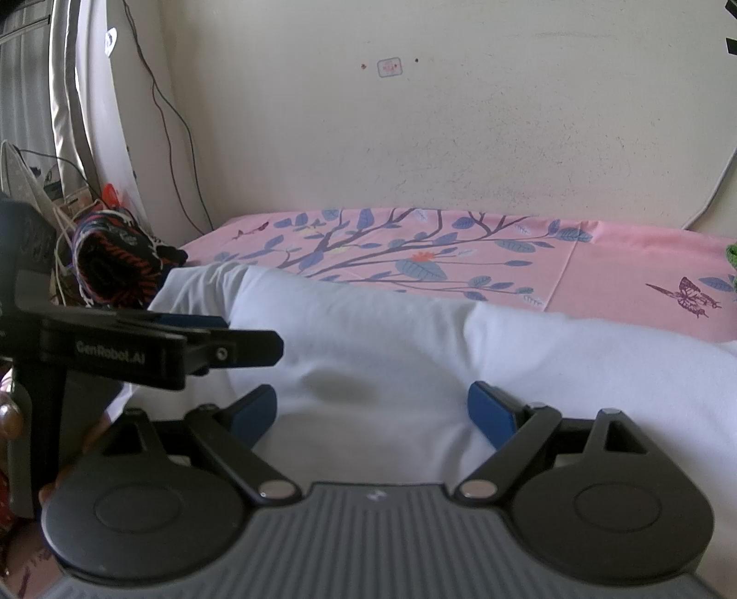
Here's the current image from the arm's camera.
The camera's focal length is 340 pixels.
Calculate the distance from the white garment at (392, 341) to point (234, 226). Use millimetres. Format: JSON Answer: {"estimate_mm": 592}
100 millimeters — is point (514, 542) closer than that to the camera? Format: JSON Answer: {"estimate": true}
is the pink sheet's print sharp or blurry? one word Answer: sharp
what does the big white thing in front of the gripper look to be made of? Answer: soft fabric
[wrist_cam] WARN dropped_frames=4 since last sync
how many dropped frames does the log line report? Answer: The log reports 4 dropped frames since the last sync.
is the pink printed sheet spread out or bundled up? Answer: spread out
Depth to the white garment at (392, 341), please. Use millimetres. Format: JSON Answer: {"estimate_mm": 184}
